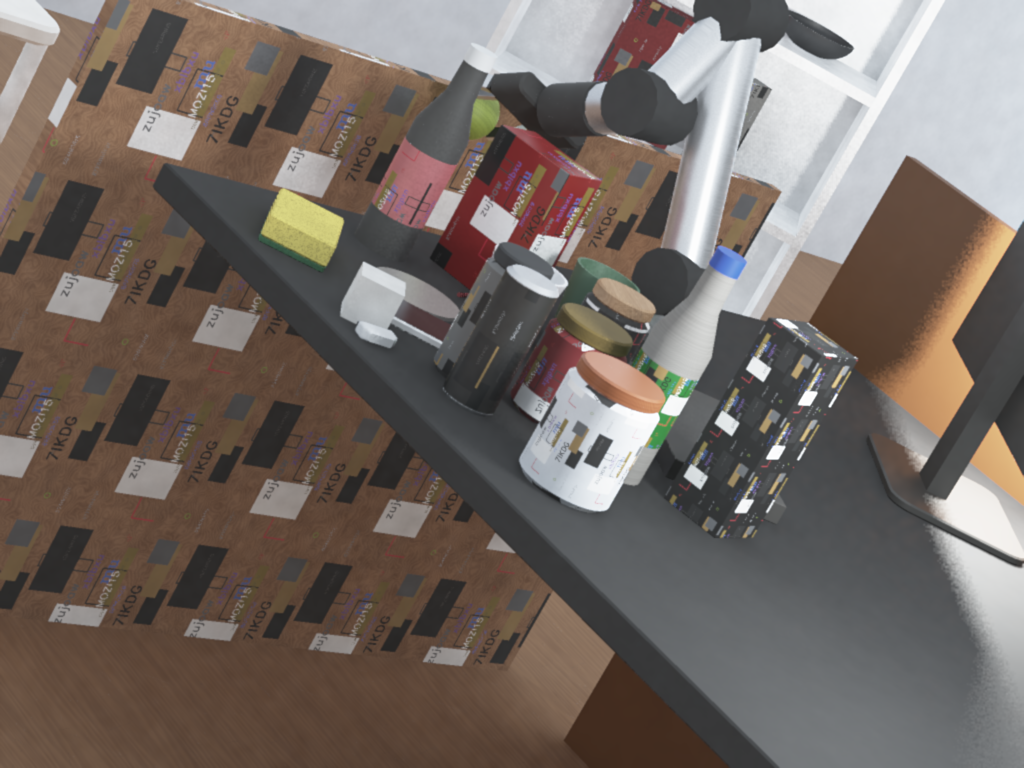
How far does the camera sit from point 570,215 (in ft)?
9.351

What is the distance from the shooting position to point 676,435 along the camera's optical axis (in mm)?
2692

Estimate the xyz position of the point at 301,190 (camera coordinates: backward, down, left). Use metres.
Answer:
(-3.096, -0.216, 0.235)

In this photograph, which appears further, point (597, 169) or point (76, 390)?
point (597, 169)

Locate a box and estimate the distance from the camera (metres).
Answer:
[760, 428], 2.510 metres

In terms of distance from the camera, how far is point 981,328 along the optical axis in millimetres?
3198

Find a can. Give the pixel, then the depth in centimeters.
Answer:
[500, 340], 248.1 centimeters

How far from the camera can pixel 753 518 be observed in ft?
8.427

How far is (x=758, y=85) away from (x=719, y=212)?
173.6cm

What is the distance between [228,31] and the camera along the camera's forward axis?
9.571 ft

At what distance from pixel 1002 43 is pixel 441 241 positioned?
15.520 feet

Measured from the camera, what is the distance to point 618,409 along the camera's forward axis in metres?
2.376

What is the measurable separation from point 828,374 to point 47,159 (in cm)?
87.8

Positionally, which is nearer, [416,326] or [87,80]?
[416,326]

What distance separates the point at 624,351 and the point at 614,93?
414 mm

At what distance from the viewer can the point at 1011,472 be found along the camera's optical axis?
3242 mm

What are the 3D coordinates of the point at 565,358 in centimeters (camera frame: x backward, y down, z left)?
(-255.0, -2.3, -4.9)

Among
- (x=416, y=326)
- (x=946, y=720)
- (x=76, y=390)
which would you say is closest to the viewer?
(x=946, y=720)

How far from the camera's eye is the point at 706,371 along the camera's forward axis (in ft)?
10.021
